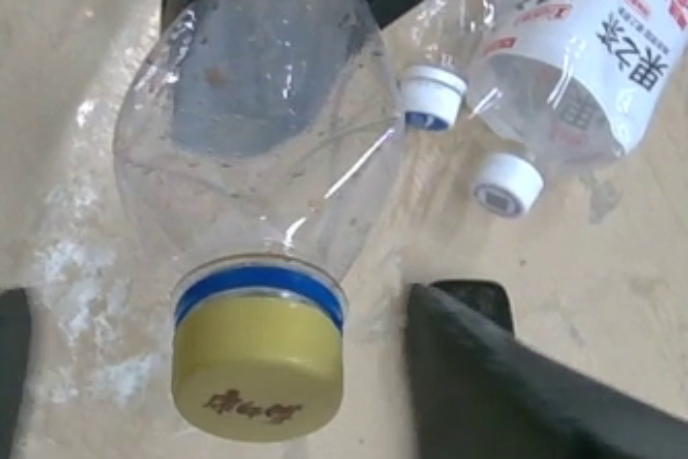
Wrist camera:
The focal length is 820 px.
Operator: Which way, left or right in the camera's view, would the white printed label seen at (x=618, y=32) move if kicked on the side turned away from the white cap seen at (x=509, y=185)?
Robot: left
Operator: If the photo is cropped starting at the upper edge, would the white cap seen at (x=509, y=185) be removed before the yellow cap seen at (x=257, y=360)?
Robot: yes
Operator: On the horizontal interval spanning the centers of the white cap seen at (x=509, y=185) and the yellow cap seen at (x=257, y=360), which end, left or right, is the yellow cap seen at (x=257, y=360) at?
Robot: left
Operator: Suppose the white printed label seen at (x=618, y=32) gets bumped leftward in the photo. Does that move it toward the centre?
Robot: yes
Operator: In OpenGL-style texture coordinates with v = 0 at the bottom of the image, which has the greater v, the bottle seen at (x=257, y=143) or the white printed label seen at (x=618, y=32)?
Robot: the white printed label
